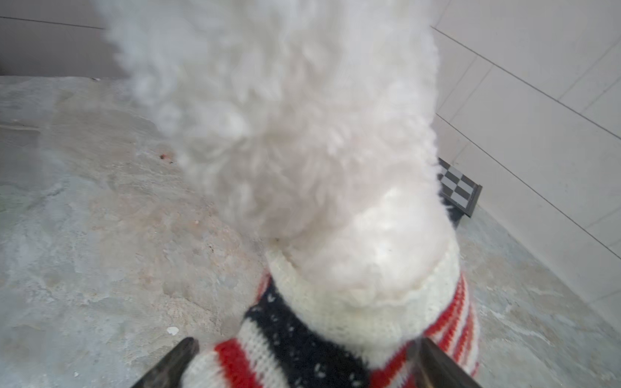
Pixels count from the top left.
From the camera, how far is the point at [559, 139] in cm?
46.0 cm

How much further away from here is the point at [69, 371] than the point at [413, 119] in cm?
9.6 cm

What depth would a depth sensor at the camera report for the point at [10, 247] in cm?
21.3 cm

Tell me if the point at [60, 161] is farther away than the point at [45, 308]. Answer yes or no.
yes

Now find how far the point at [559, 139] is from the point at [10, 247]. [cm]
75.6 cm

